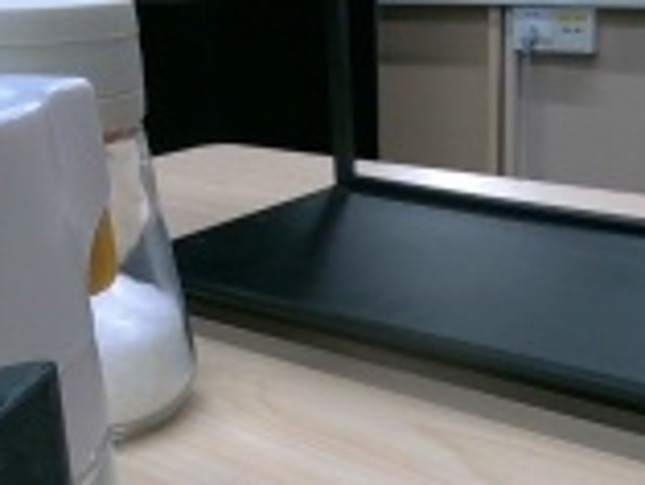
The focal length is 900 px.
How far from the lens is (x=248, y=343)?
1.012 ft

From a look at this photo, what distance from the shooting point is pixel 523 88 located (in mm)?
1435

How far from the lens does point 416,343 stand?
0.921ft

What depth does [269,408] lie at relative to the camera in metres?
0.259

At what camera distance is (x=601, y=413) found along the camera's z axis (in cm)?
24.1

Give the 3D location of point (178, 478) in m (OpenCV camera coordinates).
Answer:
(-0.036, 0.061, 0.229)

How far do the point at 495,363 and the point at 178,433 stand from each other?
93 mm

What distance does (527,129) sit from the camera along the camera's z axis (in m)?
1.455

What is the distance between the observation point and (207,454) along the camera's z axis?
0.239 m

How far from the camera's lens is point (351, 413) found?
25.3 centimetres

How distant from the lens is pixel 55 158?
8.6 centimetres

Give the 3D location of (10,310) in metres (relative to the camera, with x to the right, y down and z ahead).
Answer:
(-0.027, 0.006, 0.081)

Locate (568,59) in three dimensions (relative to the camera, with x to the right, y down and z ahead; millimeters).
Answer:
(381, -280, 1374)
